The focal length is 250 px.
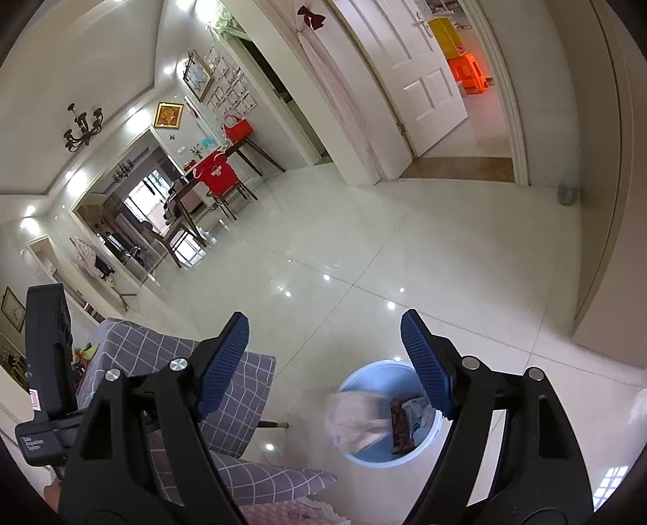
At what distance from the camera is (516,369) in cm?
49.2

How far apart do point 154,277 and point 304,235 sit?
326.6 cm

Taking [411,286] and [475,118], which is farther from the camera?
[475,118]

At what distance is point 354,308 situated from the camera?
1.01m

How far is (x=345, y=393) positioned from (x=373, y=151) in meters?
1.38

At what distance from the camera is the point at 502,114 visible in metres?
1.47

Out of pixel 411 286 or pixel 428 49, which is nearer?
pixel 411 286

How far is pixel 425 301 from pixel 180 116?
473.5 centimetres

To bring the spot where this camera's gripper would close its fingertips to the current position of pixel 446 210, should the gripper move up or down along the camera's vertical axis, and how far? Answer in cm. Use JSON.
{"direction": "up", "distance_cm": 22.4}

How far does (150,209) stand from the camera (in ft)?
13.57

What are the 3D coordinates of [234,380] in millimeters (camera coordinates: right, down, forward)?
(-192, 281, 448)

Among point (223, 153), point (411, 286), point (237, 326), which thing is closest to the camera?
point (237, 326)

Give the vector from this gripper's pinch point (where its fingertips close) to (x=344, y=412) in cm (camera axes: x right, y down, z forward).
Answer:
(3.9, 31.8, 32.0)

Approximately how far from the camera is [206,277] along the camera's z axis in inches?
82.65

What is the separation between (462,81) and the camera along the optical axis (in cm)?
199.3

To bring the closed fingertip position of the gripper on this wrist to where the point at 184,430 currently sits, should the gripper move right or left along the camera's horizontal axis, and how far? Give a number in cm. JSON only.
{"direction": "left", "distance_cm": 3.9}

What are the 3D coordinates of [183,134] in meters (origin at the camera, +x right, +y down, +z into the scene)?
(-2.551, -2.051, 3.621)

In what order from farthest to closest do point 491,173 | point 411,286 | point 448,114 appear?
point 448,114
point 491,173
point 411,286

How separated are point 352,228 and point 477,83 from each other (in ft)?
7.63

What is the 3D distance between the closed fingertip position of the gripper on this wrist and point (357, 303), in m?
0.92

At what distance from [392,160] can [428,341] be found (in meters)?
1.60

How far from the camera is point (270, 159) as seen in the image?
3028 mm

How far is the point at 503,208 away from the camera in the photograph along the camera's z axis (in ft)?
3.00

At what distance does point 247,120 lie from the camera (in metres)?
2.75

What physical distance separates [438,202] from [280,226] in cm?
123.3

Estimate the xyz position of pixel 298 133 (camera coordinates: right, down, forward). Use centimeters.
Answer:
(-29.8, -125.4, 251.6)

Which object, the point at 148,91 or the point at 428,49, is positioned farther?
the point at 148,91
